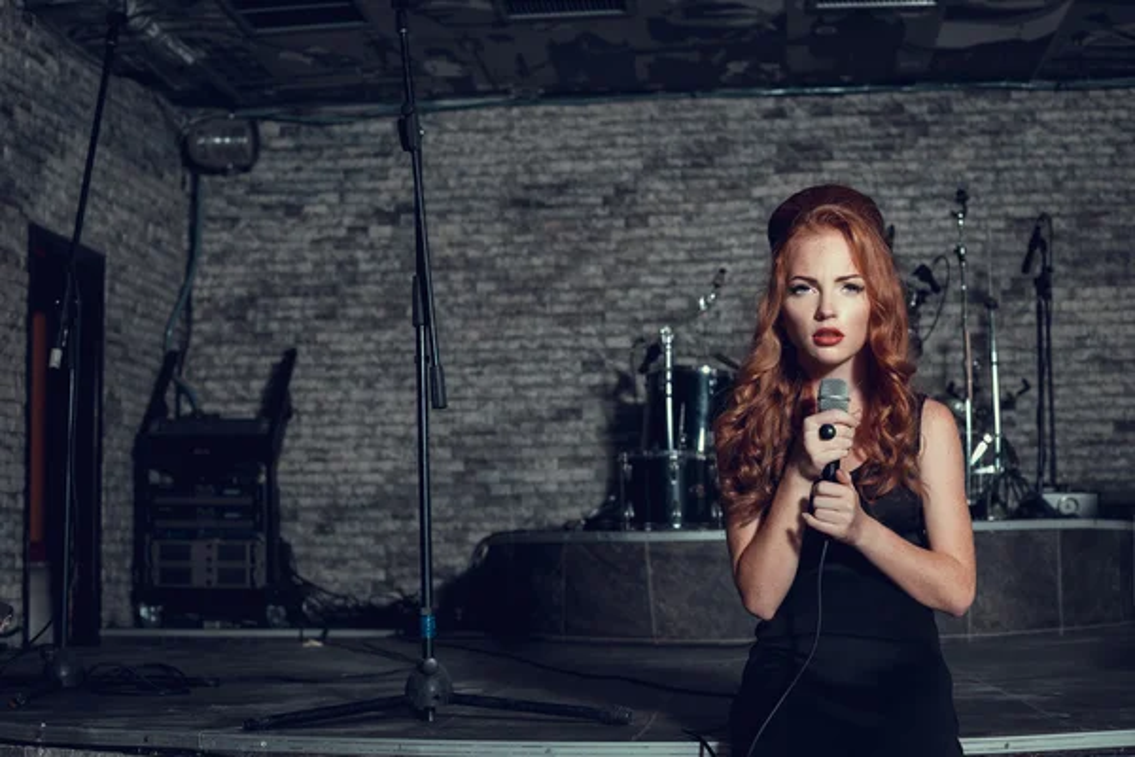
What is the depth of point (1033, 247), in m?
7.658
